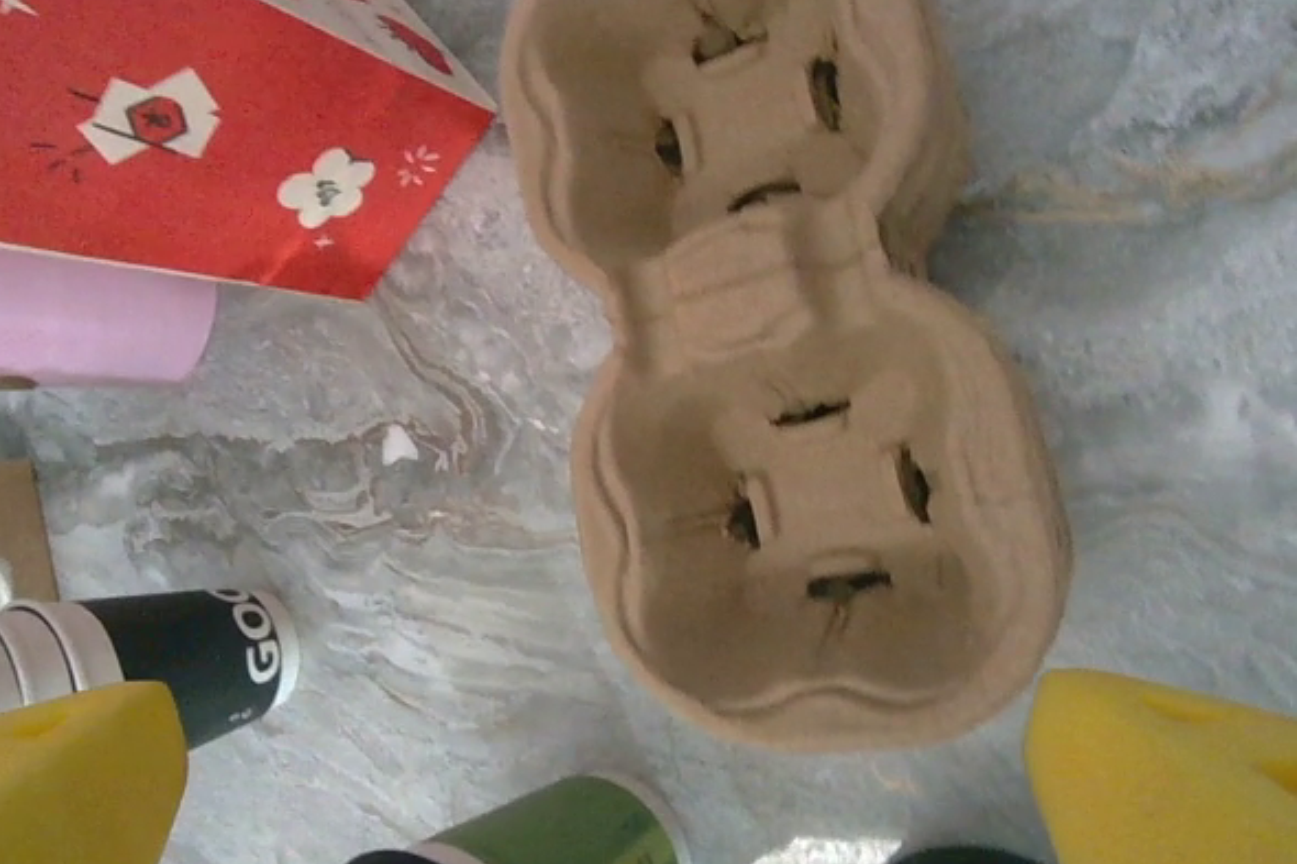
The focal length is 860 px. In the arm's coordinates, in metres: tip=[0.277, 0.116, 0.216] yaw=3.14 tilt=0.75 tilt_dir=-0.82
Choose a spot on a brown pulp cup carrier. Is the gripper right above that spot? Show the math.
Brown pulp cup carrier: at (825, 528)
Spot straight below the gripper: (920, 563)
Error right in the picture ≈ -0.024 m
Error up in the picture ≈ 0.009 m
Picture right, in the arm's axes = (cos(yaw), sin(yaw)) = (cos(3.14), sin(3.14)) = (-1.000, 0.002)
Picture up, in the arm's axes = (-sin(yaw), cos(yaw)) = (-0.002, -1.000)
Move = error right × picture right + error up × picture up = -0.024 × (-1.000, 0.002) + 0.009 × (-0.002, -1.000) = (0.024, -0.009) m
Target = tip + move = (0.277, 0.116) + (0.024, -0.009) = (0.301, 0.107) m
Distance to move = √(0.024² + (-0.009)²) = 0.026 m
Lined up (within 0.02 m)? 0.026 ≥ 0.02, so no
